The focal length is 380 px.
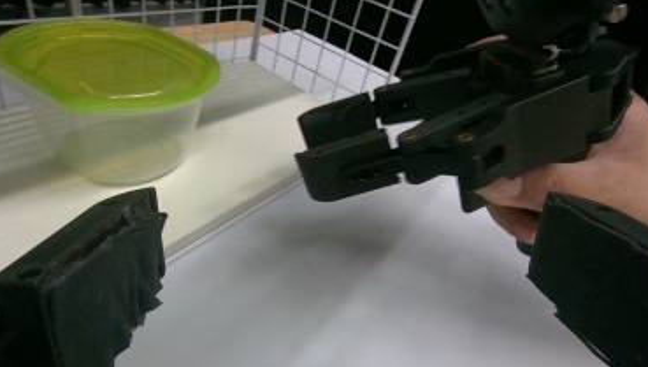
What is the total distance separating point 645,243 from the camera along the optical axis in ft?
0.22

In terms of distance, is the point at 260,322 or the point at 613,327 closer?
the point at 613,327

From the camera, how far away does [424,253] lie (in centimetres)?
26.5

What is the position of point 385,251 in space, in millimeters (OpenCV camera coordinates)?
(41, 46, 256)

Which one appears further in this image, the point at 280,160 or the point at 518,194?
the point at 280,160

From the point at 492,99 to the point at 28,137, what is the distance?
10.08 inches

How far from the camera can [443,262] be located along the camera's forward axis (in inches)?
10.36

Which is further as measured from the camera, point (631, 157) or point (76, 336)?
point (631, 157)

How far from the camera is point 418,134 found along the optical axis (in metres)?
0.15

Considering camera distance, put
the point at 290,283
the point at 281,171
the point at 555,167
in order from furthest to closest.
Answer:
the point at 281,171 → the point at 290,283 → the point at 555,167

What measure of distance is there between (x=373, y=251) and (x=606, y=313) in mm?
182

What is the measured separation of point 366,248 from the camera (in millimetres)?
253

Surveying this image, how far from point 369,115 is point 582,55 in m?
0.09

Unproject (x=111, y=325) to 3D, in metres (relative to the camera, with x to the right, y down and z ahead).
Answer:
(-0.040, 0.027, 0.069)

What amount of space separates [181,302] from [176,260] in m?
0.03

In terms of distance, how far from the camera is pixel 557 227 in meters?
0.08

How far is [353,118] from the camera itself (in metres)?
0.20

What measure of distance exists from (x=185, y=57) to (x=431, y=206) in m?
0.21

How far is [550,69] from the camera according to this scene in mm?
155

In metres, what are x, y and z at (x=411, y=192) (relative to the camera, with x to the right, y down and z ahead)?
(0.073, 0.008, 0.321)

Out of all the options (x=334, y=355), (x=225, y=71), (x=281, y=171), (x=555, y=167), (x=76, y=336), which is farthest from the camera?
(x=225, y=71)

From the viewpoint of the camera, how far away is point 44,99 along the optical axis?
170 mm

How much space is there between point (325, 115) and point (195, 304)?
0.12 metres
